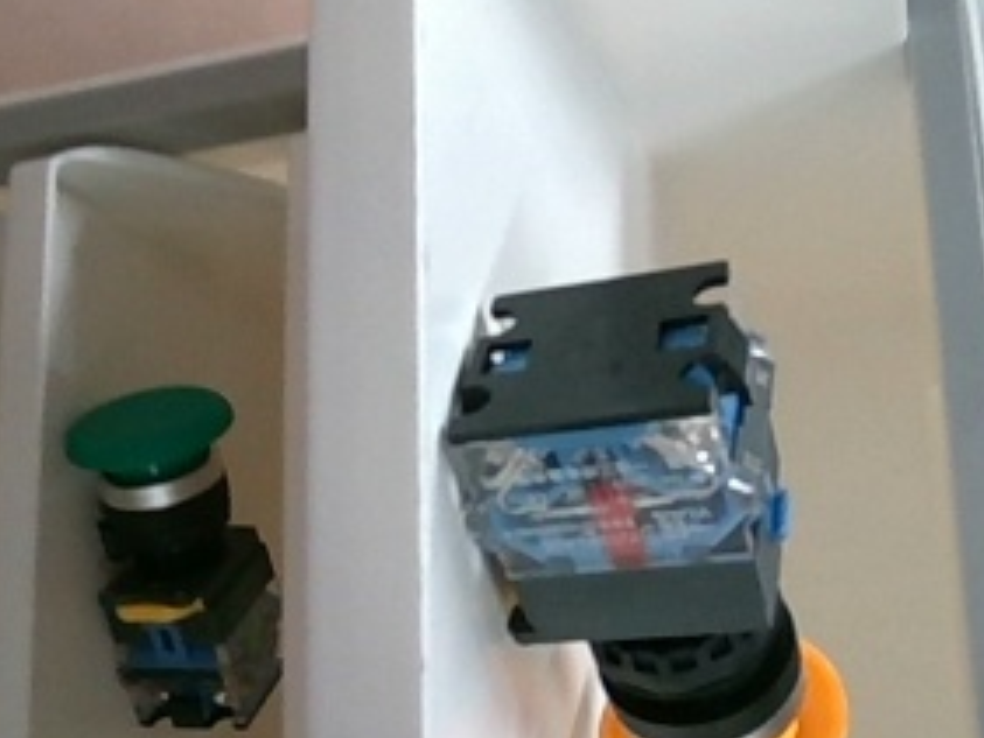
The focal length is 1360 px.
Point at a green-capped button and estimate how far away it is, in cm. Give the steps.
Location: (145, 438)
Endpoints: (74, 462), (233, 409)
Apparent size = sqrt((233 - 74)^2 + (462 - 409)^2) = 168 px
Actual size: about 3.8 cm
Distance = focal length * actual size / apparent size = 1360 * 3.8 / 168 = 30.8 cm
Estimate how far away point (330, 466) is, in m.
0.142
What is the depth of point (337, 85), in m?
0.154
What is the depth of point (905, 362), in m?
0.272
